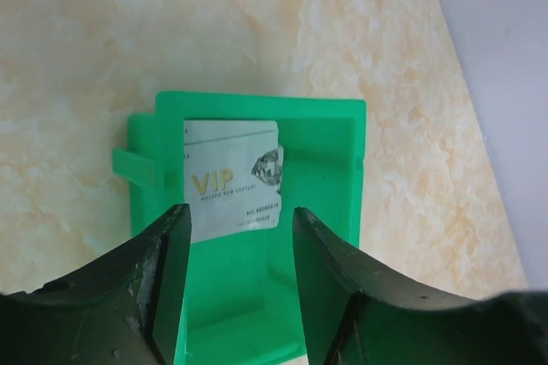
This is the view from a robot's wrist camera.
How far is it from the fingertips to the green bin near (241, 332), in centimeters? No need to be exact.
Estimated at 14 centimeters.
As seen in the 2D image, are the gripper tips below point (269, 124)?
Yes.
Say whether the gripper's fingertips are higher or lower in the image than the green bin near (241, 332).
The gripper's fingertips are higher in the image.
